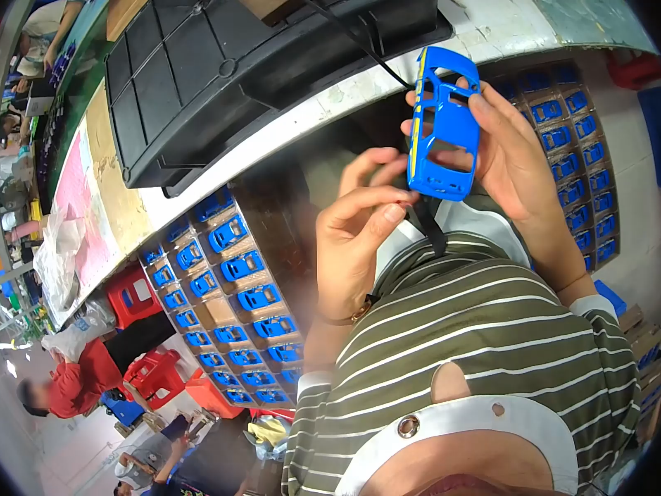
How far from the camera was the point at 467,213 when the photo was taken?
36.5 centimetres

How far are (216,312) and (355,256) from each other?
602 millimetres

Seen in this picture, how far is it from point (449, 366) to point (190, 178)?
0.370m

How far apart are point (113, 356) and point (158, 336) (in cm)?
36.4

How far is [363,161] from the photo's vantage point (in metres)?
0.209

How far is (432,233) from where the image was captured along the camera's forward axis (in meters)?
0.353

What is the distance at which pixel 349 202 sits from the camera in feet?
0.634

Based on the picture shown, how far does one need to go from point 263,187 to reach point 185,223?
21.1 cm

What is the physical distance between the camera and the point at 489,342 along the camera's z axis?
15.8cm

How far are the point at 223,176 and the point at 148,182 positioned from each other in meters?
0.110

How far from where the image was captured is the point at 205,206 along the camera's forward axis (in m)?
0.514

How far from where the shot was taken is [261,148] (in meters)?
0.282

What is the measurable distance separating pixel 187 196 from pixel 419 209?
370 millimetres

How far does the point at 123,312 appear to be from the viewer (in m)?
1.076

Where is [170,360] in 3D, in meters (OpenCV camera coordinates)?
(-1.331, 0.963, 1.674)

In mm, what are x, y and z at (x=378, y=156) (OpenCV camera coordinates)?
(41, -76, 201)

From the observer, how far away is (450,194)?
16.4 centimetres

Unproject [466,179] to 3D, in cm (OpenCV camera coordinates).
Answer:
(9.6, -4.7, 15.5)
